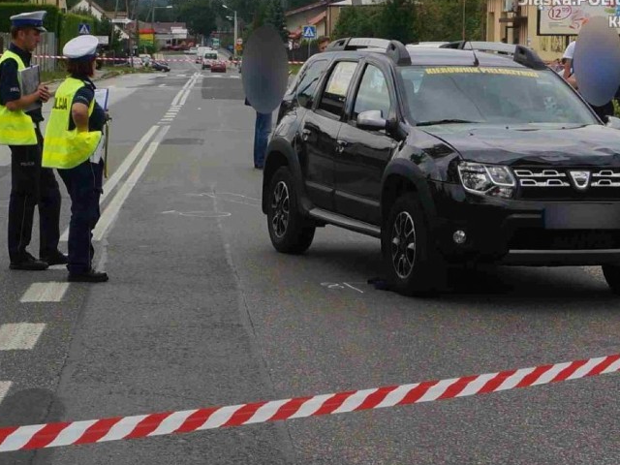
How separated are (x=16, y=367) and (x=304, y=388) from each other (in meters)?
1.45

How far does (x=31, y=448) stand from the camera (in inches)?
224

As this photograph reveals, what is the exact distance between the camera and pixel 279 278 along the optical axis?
10668 mm

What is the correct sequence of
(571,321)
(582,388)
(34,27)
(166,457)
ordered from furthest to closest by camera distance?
(34,27) > (571,321) > (582,388) > (166,457)

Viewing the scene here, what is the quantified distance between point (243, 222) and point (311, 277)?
373 centimetres

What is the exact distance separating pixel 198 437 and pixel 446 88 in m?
5.18

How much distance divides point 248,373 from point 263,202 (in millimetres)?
5370

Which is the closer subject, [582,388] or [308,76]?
[582,388]

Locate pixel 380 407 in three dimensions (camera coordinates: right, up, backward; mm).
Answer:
(306, -763, -6588)

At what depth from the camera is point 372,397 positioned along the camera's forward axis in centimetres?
676

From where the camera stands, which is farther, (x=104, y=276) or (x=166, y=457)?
(x=104, y=276)

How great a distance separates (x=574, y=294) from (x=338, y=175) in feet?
6.53

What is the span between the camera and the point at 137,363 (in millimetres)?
7455

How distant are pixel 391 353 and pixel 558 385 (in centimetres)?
106

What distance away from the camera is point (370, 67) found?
11207 millimetres

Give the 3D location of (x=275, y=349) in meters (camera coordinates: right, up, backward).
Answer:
(-0.18, -0.61, -7.92)

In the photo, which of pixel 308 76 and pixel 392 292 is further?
pixel 308 76

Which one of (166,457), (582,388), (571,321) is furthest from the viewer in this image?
(571,321)

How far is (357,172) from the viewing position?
10.7 m

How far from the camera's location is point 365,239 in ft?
43.1

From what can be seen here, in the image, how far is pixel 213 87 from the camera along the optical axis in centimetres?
6426

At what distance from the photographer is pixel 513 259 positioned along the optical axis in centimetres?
930

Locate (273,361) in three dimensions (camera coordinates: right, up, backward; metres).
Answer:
(-0.18, -0.65, -7.57)
